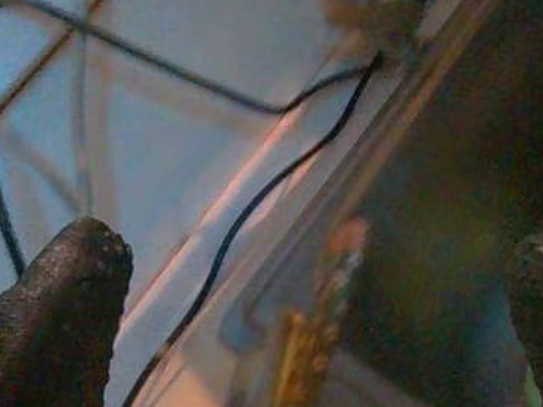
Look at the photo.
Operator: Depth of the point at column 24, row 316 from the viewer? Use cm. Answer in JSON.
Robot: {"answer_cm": 7.2}
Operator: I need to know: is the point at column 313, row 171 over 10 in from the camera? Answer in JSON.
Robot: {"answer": true}
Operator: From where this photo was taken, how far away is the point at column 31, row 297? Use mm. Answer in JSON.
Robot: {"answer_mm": 76}
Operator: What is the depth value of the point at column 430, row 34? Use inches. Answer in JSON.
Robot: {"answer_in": 17.8}
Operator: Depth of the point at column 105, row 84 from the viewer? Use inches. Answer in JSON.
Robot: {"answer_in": 16.6}
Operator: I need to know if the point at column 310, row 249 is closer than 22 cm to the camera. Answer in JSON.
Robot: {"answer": false}
